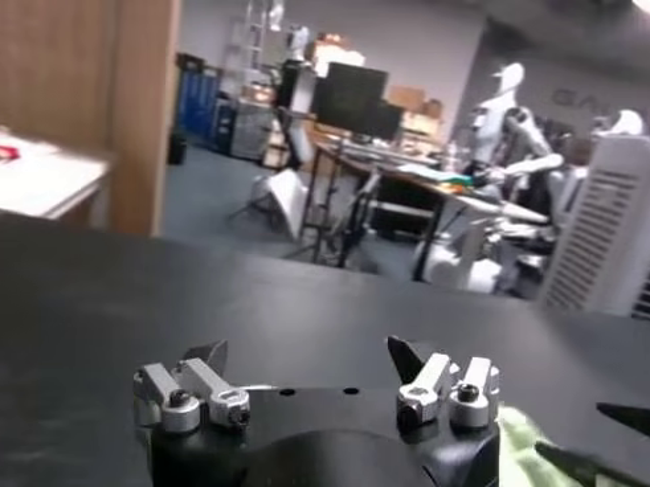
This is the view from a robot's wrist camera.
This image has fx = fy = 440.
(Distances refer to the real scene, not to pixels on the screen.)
est. distance pixel (636,264) to pixel (392,229): 300.0 centimeters.
straight-line distance pixel (370,89) to pixel (412,305): 179.1 centimeters.
pixel (636,264) distance from lens: 126.1 centimeters.
